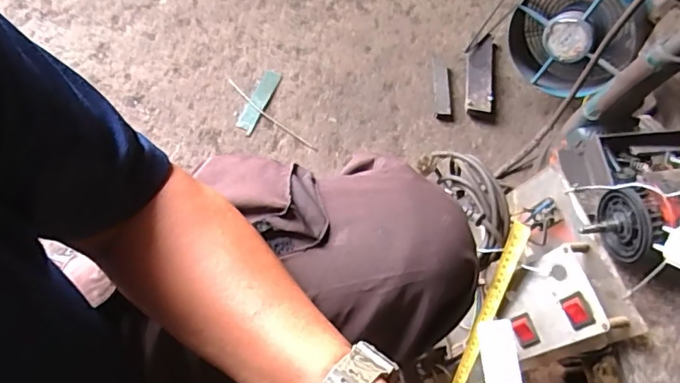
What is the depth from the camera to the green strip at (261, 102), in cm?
95.9
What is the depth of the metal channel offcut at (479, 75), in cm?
99.6
